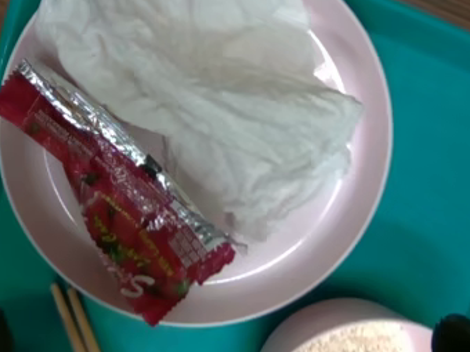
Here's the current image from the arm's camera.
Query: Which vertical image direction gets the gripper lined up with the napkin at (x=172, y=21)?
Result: up
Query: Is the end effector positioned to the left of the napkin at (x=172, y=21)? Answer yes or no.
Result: no
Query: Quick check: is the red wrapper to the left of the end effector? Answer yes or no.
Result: yes
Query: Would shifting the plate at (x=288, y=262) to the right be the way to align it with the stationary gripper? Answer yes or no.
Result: no
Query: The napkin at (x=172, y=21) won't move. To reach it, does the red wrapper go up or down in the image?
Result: up
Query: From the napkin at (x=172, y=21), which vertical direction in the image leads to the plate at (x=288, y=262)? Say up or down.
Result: down
